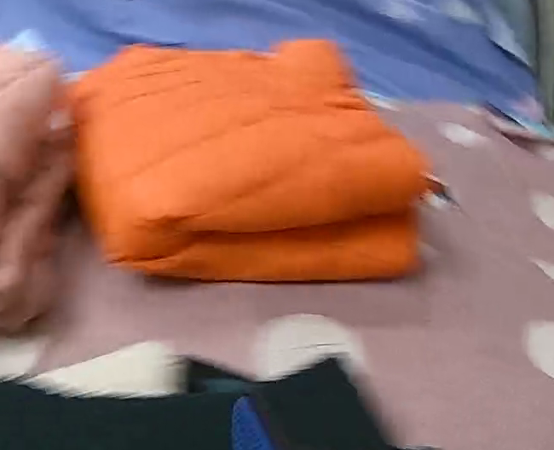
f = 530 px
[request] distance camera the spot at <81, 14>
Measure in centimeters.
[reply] roughly 100.2 cm
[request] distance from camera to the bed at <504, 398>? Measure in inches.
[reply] roughly 12.4 in
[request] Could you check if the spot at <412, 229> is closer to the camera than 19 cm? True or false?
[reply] false
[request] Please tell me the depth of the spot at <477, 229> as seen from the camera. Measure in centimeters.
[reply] roughly 53.1 cm
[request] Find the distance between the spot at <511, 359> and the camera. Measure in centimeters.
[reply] roughly 34.5 cm
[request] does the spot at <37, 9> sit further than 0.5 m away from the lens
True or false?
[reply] true
